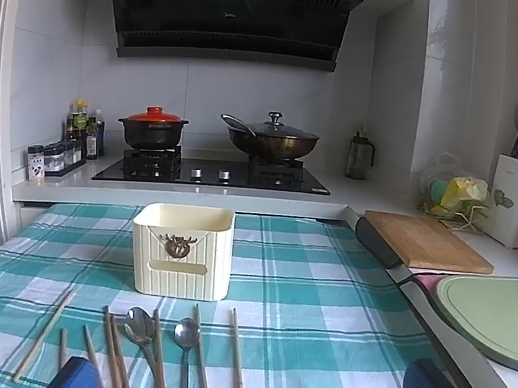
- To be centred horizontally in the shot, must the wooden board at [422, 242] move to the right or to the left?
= left
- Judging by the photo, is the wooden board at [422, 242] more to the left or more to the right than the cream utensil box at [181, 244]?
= right
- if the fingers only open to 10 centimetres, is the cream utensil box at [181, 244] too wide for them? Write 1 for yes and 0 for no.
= 1
